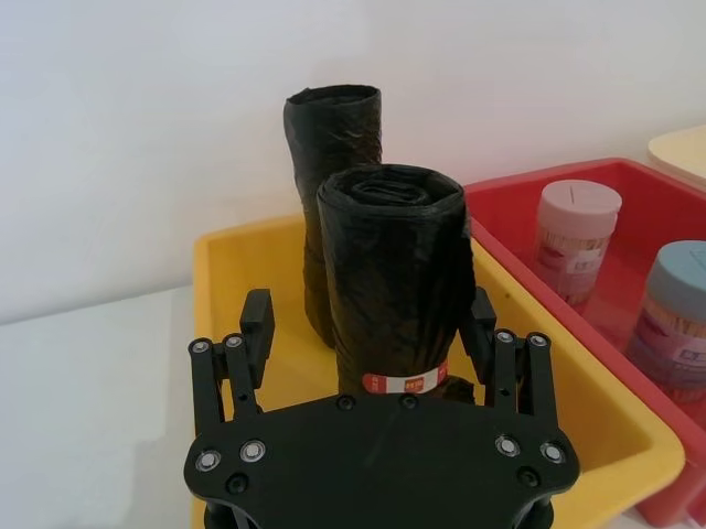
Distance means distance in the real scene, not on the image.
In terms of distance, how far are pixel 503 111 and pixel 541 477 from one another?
0.340m

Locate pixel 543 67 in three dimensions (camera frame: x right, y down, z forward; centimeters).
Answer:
(16.1, -16.7, 36.3)

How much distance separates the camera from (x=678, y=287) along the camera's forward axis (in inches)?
8.83

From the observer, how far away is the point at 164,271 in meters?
0.378

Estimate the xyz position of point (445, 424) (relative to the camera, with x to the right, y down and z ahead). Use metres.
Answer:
(0.023, 0.040, 0.108)

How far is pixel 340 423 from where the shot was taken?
108 millimetres

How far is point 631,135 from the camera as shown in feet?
1.417

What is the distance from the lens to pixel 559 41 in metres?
0.356

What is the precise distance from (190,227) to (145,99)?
0.104 metres

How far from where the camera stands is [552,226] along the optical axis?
0.298 meters

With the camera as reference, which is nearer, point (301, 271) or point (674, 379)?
point (674, 379)

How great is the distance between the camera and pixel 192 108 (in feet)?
1.029

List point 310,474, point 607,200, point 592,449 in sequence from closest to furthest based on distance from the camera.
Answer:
point 310,474, point 592,449, point 607,200

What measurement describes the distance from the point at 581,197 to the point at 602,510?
0.687 ft

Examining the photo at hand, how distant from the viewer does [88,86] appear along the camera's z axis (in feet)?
0.949

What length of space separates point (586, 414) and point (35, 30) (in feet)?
1.237

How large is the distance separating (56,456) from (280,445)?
0.234 m

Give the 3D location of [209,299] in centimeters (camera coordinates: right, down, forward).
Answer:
(-8.7, 2.1, 26.2)

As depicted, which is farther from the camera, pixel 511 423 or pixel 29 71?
pixel 29 71

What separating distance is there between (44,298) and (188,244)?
12.8 centimetres

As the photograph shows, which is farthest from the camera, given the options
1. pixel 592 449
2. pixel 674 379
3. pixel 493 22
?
pixel 493 22

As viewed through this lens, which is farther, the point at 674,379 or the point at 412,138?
the point at 412,138

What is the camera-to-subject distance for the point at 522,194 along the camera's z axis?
1.184 feet
